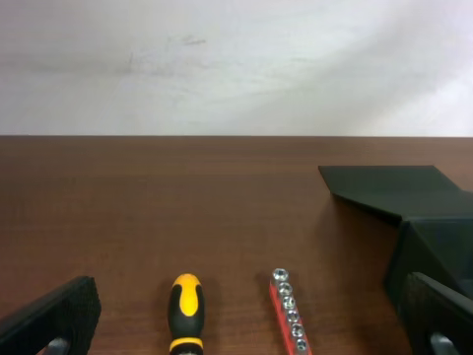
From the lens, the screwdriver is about 25.3 cm away.
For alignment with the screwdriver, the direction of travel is left.
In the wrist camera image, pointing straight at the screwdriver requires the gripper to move down.
